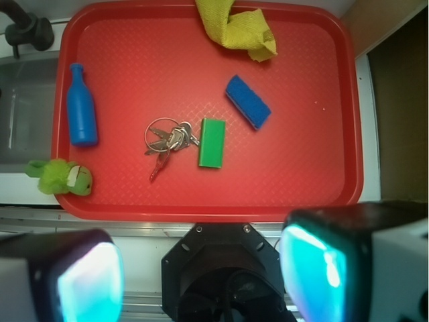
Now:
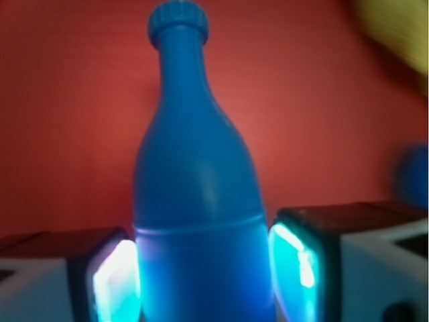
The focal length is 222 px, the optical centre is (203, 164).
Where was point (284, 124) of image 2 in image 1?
[189, 83]
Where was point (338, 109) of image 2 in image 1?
[212, 76]
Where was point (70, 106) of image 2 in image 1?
[111, 82]
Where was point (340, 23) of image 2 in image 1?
[214, 42]
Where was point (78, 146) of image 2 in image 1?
[114, 95]
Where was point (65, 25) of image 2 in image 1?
[109, 55]
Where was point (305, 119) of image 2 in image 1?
[197, 81]
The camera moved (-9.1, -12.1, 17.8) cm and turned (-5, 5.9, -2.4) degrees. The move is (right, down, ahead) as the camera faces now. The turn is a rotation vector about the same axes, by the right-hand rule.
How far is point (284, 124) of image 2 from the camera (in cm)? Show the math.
Same point in image 1: (189, 83)
Lens distortion: small
Without the rotation = (189, 83) rotated by (5, -5.9, 2.4) degrees = (169, 58)
Disparity in x = 169 − 284 = -115 px
Pixels from centre = 169 − 203 = -34 px
Depth = (focal length × move right − pixels from centre × move ahead) / disparity = (222 × (-9.1) − (-34) × 17.8) / (-115) = (-2020.2 − (-605.2)) / (-115) = -1415 / (-115) = 12.3 cm
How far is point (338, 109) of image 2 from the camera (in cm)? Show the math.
Same point in image 1: (212, 76)
Lens distortion: small
Without the rotation = (212, 76) rotated by (5, -5.9, 2.4) degrees = (193, 53)
Disparity in x = 193 − 338 = -145 px
Pixels from centre = 193 − 203 = -10 px
Depth = (focal length × move right − pixels from centre × move ahead) / disparity = (222 × (-9.1) − (-10) × 17.8) / (-145) = (-2020.2 − (-178)) / (-145) = -1842.2 / (-145) = 12.7 cm
